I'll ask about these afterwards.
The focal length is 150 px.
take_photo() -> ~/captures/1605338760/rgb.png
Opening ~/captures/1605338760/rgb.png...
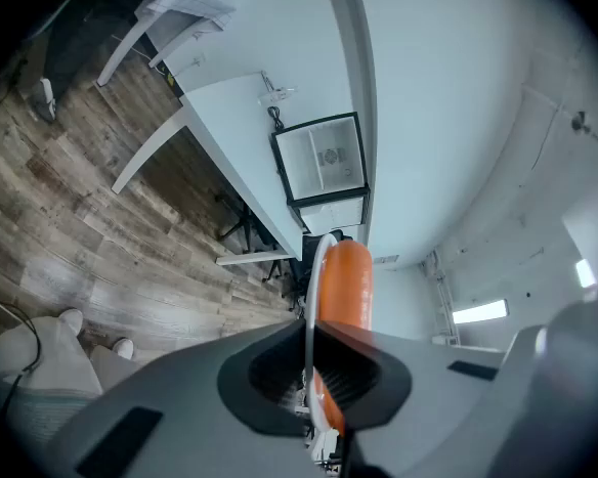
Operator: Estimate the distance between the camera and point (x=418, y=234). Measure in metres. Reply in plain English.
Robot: Its depth is about 2.27m.
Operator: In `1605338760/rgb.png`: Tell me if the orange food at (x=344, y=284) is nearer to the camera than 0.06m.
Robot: no
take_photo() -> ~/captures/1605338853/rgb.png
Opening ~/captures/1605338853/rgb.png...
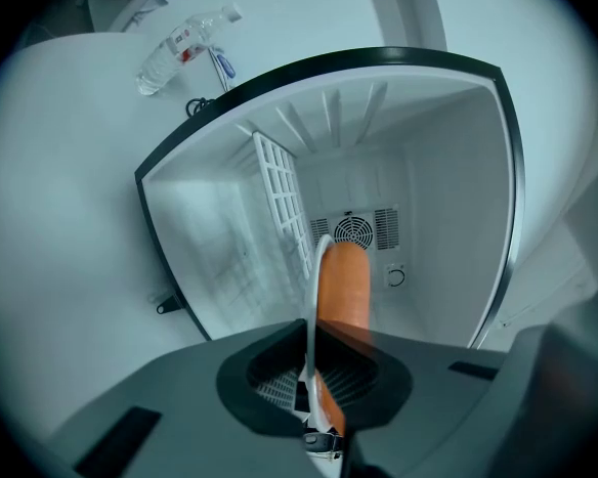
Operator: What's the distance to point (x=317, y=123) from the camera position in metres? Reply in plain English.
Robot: 0.15m from the camera.
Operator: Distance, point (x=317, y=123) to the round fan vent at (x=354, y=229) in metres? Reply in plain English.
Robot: That's roughly 0.22m.
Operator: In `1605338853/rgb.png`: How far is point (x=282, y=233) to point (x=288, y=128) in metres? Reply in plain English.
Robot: Somewhere around 0.12m.
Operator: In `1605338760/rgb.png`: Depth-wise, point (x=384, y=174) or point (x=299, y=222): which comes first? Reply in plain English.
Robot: That would be point (x=299, y=222).
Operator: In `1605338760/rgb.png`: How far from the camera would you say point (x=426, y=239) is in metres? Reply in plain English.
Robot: Estimated at 2.39m.
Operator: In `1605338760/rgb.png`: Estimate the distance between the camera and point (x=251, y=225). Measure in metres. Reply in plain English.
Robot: It's 1.65m away.
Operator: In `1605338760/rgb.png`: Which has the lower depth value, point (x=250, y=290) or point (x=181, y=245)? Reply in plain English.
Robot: Closer: point (x=181, y=245)
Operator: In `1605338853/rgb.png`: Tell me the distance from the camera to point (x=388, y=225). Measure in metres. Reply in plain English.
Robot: Roughly 0.29m from the viewpoint.
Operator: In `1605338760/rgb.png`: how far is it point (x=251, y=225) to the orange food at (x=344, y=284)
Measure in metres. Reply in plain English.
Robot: Best guess: 1.64m.
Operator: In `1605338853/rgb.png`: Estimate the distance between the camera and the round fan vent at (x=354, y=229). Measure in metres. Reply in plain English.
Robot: 0.31m, roughly.
